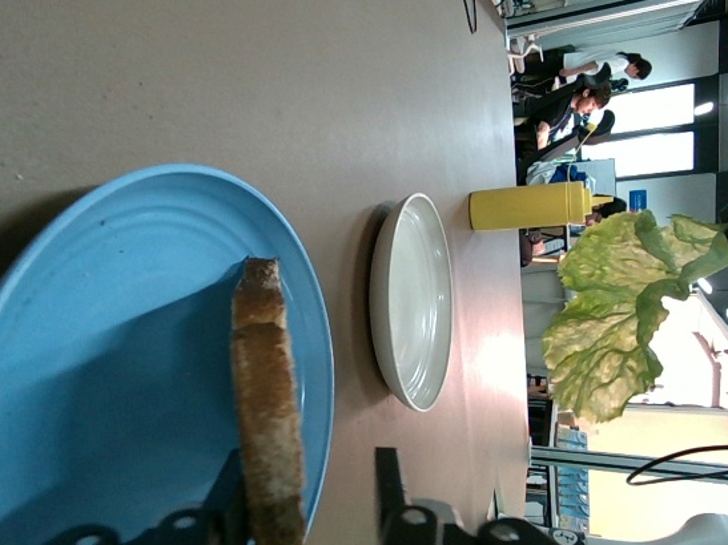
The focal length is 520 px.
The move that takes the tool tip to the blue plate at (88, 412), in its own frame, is 76 mm left, 18 mm up and 7 mm forward.
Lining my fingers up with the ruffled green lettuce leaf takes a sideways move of 261 mm right.
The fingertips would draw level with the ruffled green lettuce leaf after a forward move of 304 mm.
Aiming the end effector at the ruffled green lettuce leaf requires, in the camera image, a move up.
